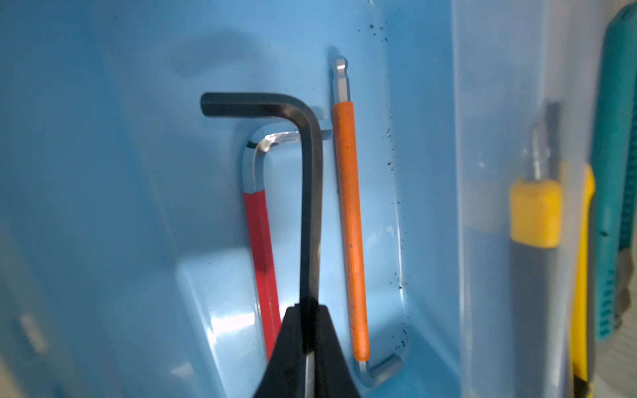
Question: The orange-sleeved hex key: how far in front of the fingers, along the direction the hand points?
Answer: 3.1 centimetres

